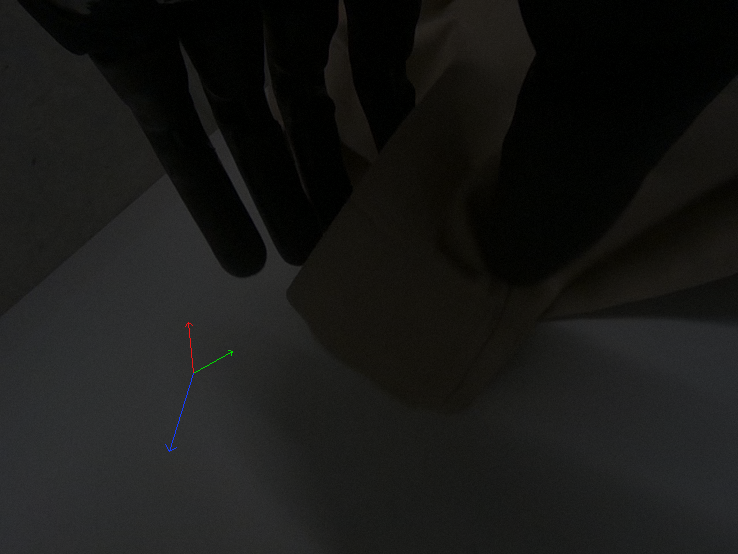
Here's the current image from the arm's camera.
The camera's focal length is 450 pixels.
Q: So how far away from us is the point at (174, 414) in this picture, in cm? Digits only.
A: 28.1
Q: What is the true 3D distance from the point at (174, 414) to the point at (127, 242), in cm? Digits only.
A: 27.9
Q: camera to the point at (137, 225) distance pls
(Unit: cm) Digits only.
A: 50.9
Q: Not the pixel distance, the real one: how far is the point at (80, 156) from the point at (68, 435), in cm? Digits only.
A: 36.9
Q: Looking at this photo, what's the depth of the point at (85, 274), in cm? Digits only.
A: 48.2
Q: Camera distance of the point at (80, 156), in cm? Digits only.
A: 53.4
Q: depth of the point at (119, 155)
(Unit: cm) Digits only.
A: 56.0
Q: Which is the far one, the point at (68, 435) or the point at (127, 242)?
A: point at (127, 242)
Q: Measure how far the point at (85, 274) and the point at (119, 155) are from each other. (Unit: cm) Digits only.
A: 16.9
